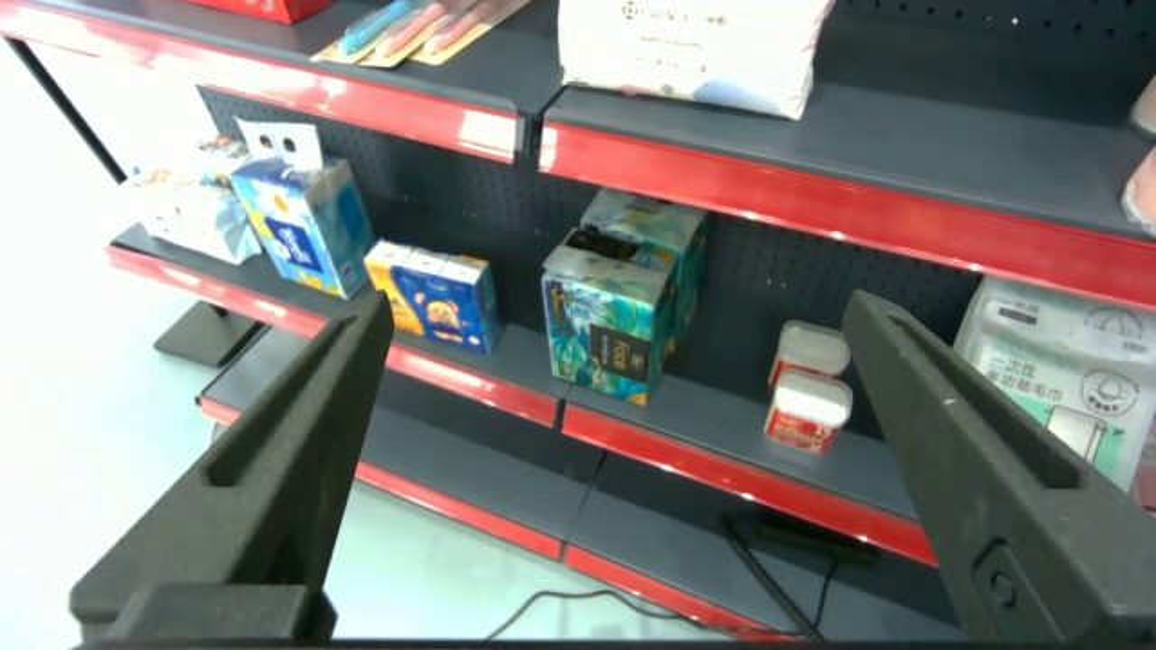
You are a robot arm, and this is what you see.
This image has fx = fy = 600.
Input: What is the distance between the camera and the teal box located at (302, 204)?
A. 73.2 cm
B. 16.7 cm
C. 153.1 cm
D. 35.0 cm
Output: A. 73.2 cm
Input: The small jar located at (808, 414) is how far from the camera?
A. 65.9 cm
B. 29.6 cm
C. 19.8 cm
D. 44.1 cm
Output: A. 65.9 cm
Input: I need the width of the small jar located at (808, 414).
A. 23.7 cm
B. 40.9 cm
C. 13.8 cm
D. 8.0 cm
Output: D. 8.0 cm
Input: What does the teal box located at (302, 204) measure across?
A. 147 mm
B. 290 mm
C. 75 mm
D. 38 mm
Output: A. 147 mm
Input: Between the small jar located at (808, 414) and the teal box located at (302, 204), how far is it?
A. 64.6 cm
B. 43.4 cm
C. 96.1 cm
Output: A. 64.6 cm
